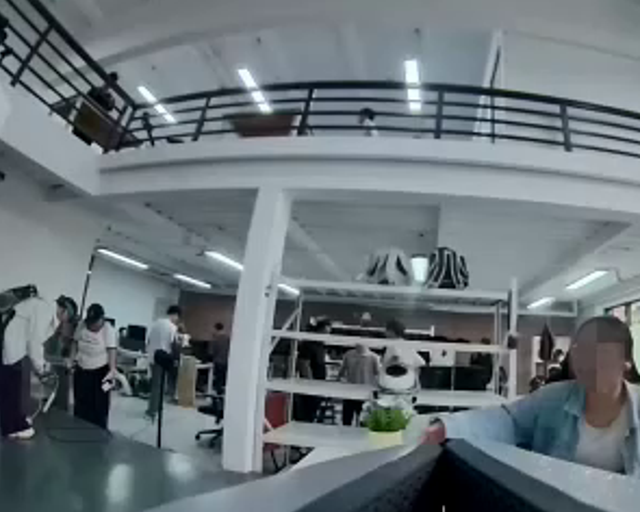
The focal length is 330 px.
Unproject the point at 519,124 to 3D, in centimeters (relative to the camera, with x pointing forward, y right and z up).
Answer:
(253.9, 176.7, 128.6)

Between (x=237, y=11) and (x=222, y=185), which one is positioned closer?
(x=222, y=185)

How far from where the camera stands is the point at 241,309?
2678 millimetres

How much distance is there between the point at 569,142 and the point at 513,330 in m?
1.885

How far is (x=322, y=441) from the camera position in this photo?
93.23 inches

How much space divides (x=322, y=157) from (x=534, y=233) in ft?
8.126

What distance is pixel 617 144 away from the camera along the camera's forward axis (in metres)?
2.197

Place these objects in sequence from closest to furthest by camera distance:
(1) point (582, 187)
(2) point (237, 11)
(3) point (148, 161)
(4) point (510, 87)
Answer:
(1) point (582, 187)
(4) point (510, 87)
(3) point (148, 161)
(2) point (237, 11)

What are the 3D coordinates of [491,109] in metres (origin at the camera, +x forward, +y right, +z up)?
(2.712, 1.556, 1.472)

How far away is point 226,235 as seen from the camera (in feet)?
17.044

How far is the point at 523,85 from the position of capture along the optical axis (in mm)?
2842

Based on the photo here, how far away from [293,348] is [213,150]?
1.964m

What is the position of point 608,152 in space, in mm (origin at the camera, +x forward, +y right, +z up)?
(2199, 2612, 1062)

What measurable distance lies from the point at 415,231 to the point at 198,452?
3532 mm

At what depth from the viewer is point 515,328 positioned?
6.627 ft

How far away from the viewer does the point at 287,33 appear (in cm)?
537.4

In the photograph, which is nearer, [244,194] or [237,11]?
[244,194]

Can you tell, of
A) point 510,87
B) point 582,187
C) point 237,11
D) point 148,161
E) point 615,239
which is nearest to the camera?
point 582,187

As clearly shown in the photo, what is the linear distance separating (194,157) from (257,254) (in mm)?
1227

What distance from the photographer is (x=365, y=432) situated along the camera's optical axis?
2.653 metres

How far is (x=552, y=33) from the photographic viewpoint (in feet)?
8.905

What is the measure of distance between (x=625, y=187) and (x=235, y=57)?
6731 mm
